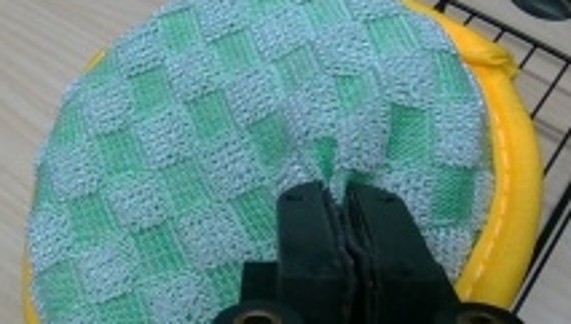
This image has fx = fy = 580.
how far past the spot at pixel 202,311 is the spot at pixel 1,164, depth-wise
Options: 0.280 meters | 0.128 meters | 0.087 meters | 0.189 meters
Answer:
0.189 meters
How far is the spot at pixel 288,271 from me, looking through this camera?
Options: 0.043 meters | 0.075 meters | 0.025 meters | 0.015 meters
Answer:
0.075 meters
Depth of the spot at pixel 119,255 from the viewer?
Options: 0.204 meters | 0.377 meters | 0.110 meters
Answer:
0.110 meters
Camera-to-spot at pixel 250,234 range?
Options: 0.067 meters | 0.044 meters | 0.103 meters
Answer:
0.103 meters
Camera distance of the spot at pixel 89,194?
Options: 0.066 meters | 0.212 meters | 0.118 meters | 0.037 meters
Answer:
0.118 meters
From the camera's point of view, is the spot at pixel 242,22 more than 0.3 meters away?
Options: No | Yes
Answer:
No
